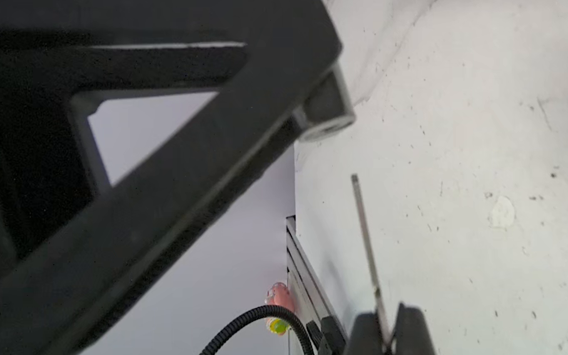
Along the camera's viewing axis, pixel (425, 24) is 0.202 meters out.
Pixel (219, 139) is at a depth of 0.071 meters.
From the look of it, pixel (329, 247) is 0.432 meters from the camera.
From the camera's viewpoint, the closer of pixel (258, 4) and pixel (381, 5) is pixel (258, 4).
The distance from the camera to pixel (512, 314) minus the distance to pixel (114, 81) comes out to 0.053 meters.
The 3D distance between pixel (114, 81) and pixel (219, 139) comes to 0.053 meters.
